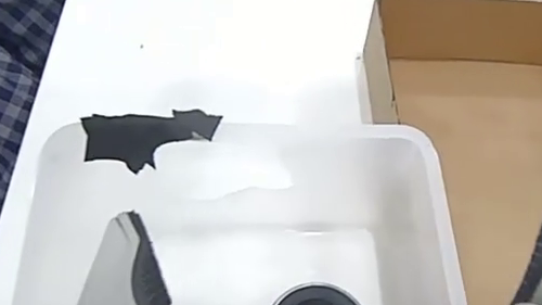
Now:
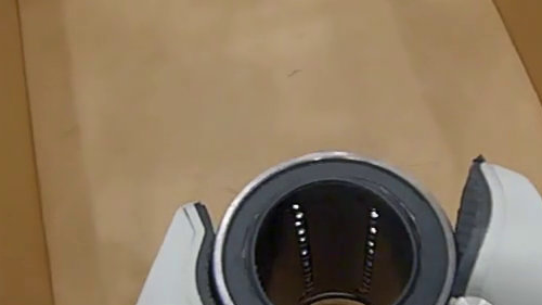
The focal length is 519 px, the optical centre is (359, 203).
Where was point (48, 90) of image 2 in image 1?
hidden
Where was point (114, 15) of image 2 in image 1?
[423, 110]
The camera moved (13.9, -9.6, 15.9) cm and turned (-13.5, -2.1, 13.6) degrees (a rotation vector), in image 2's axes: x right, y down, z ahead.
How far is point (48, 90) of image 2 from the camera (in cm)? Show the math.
In image 1: hidden, so can't triangulate
Depth ≈ 20.5 cm
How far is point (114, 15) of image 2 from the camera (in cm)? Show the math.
In image 1: (423, 110)
Lens distortion: small
Corrected for the turn = (423, 110) rotated by (13.5, 2.1, -13.6) degrees = (407, -40)
Disparity in x = 407 - 114 = 293 px
Pixels from centre = 407 - 359 = 48 px
Depth = (focal length × move right - pixels from centre × move ahead) / disparity = (519 × 13.9 - 48 × 15.9) / 293 = (7214.1 - 763.2) / 293 = 6450.9 / 293 = 22.0 cm
